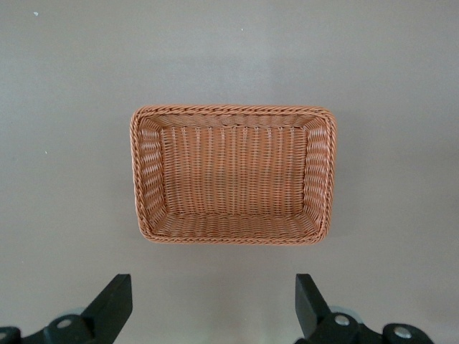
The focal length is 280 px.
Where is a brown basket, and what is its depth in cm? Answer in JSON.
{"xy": [226, 173], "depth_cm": 53.4}
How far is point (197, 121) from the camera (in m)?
0.491
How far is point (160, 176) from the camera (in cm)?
53.2
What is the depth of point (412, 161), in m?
0.527
